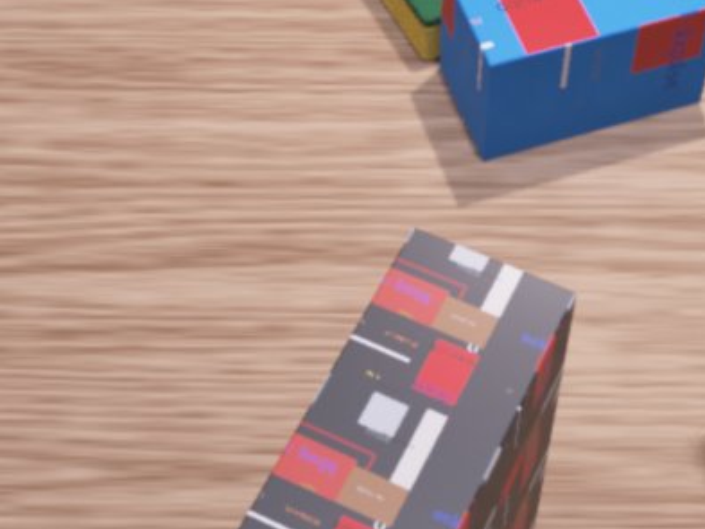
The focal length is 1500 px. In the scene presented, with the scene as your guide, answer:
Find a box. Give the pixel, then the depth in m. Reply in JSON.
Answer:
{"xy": [576, 34], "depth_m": 0.703}

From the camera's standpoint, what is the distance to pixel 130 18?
0.82 meters

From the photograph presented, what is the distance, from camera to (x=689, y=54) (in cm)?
73.6

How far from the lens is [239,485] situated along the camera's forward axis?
0.67 meters

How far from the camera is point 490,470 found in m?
0.46

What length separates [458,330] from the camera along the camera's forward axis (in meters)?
0.49

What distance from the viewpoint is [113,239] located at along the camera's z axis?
0.74 meters
